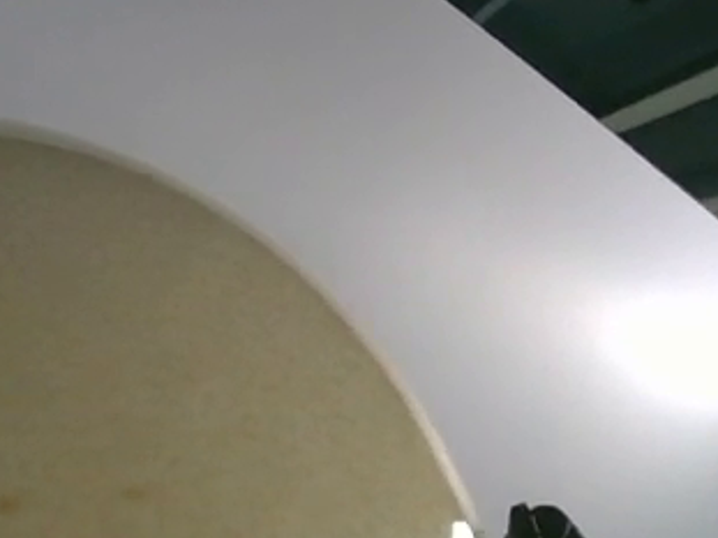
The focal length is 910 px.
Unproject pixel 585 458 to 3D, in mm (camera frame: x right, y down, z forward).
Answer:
(207, 172, 823)

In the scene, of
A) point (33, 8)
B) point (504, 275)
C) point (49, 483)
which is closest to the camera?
point (49, 483)

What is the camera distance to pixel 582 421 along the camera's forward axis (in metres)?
0.82

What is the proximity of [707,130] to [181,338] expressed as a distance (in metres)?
3.36

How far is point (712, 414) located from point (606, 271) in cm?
17.7

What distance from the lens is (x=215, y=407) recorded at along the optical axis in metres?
0.09

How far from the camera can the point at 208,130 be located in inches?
29.60

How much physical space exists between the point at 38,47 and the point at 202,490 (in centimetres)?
71.8

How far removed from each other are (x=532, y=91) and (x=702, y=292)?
9.98 inches

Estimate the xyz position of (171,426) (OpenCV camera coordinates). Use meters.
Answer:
(-0.017, 0.014, 0.083)

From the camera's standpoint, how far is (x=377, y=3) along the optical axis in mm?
774

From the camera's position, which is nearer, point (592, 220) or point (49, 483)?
point (49, 483)

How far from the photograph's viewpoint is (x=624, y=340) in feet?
2.72

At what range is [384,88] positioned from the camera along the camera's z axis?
0.78m

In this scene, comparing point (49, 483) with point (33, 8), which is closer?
point (49, 483)

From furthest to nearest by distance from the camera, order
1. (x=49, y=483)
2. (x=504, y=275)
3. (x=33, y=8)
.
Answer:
(x=504, y=275) → (x=33, y=8) → (x=49, y=483)

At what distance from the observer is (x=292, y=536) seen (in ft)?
0.26

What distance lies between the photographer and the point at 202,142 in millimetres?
751

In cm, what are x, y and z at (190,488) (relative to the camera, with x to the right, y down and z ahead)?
(-1.4, 1.9, 7.9)

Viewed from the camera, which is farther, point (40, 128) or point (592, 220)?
point (592, 220)

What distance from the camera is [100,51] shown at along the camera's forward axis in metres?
0.73

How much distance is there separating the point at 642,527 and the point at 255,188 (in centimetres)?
47.3
